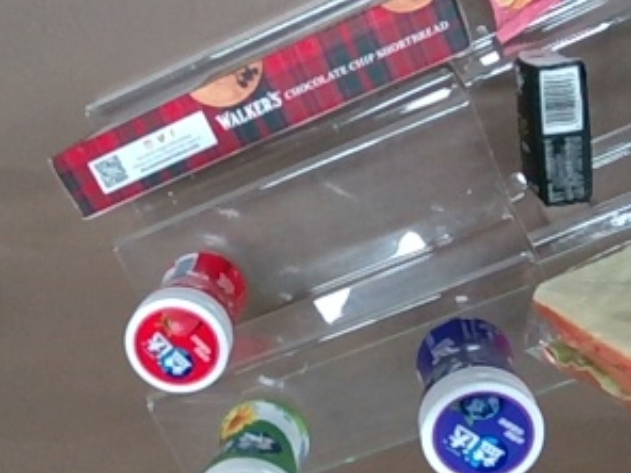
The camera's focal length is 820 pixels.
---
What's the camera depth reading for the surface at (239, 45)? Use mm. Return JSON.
{"result_mm": 550}
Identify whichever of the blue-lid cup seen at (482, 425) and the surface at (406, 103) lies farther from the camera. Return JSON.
{"result": "surface at (406, 103)"}
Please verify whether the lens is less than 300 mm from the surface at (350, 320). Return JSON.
{"result": false}
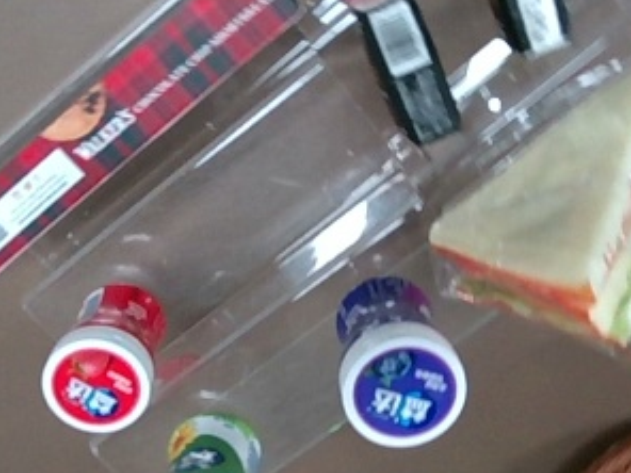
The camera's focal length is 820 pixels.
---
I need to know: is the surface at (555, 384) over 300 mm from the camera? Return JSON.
{"result": true}
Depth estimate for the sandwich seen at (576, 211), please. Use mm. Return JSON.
{"result_mm": 342}
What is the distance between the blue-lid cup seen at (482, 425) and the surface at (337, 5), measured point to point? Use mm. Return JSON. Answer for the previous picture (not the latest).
{"result_mm": 299}
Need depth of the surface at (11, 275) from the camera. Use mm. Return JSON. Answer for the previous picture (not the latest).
{"result_mm": 610}
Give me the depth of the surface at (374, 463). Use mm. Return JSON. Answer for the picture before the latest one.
{"result_mm": 637}
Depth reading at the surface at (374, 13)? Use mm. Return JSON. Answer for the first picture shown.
{"result_mm": 433}
